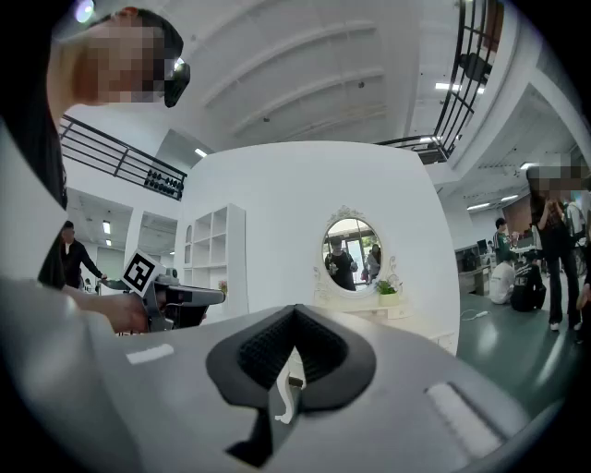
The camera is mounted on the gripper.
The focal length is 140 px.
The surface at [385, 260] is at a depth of 3.0 feet.
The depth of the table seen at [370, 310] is 2.6 feet.
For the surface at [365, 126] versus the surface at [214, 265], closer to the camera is the surface at [214, 265].
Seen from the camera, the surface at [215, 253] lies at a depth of 4.5 feet.
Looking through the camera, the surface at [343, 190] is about 3.7 feet away.
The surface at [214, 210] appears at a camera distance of 4.8 feet.
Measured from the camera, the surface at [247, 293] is 4.5 feet away.
